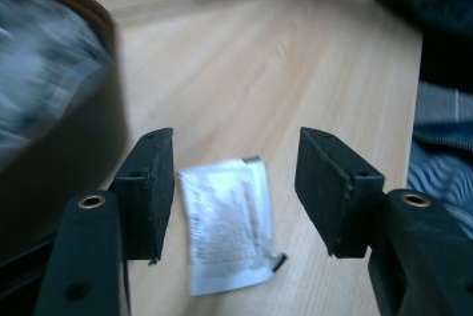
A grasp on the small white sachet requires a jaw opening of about 4 centimeters.
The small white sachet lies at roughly 14 centimeters from the camera.
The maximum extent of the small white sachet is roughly 7 centimeters.
